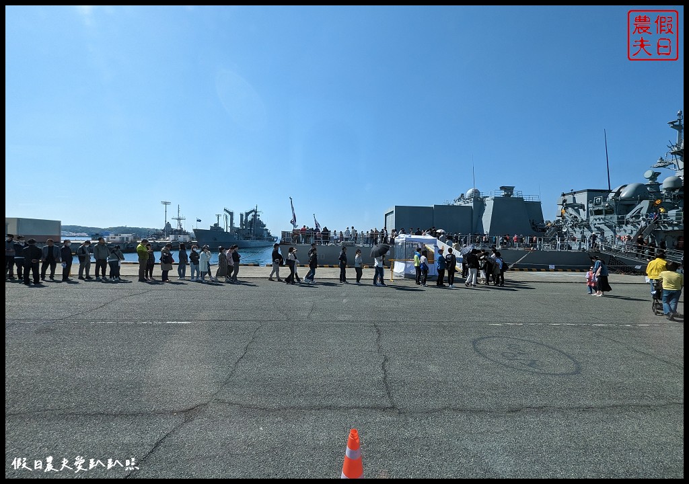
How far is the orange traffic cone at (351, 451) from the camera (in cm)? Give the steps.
Edge pixels: (352, 428), (351, 478)
Actual span ≈ 37.4 cm
Span in pixels = sqrt((352 - 351)^2 + (478 - 428)^2) = 50 px
Focal length ≈ 330 px
Distance from the camera = focal length * actual span / span in pixels = 330 * 37.4 / 50 = 246.8 cm
